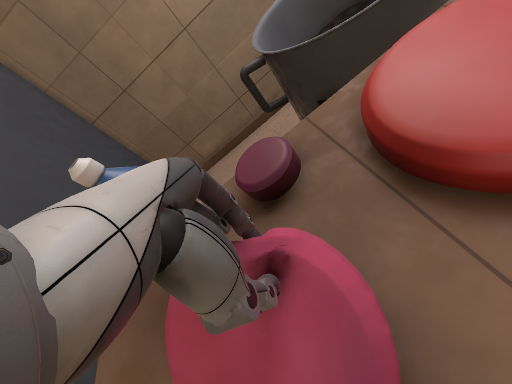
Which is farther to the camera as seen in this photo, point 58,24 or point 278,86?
point 278,86

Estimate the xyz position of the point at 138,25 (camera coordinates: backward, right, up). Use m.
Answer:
(-1.309, -0.689, 0.976)

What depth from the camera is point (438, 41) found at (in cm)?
24.7

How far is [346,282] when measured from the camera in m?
0.153

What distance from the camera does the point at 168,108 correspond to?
164.4 centimetres

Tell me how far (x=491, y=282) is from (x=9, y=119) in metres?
1.643

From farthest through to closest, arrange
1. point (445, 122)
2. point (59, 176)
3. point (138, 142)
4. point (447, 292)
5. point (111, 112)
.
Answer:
point (138, 142)
point (111, 112)
point (59, 176)
point (445, 122)
point (447, 292)

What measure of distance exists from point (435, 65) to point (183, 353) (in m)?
0.369

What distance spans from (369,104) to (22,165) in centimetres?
132.6

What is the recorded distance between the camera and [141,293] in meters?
0.064

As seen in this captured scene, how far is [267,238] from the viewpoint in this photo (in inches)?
6.73

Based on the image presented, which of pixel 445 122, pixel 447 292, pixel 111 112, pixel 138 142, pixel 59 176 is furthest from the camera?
pixel 138 142

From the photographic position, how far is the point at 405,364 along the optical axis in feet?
0.551

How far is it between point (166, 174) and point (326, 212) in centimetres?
21.2

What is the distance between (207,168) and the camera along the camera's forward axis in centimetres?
200.7

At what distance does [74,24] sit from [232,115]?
3.440 ft

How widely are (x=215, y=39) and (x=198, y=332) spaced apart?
5.648ft

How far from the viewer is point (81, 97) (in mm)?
1436

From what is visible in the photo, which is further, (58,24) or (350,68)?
(58,24)

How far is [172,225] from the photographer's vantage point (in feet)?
0.266

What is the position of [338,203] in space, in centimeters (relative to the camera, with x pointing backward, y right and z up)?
(-26.4, 9.8, -1.4)

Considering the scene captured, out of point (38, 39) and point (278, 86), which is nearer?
point (38, 39)

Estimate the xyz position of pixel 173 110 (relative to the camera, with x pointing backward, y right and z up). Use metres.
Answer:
(-1.664, -0.615, 0.607)
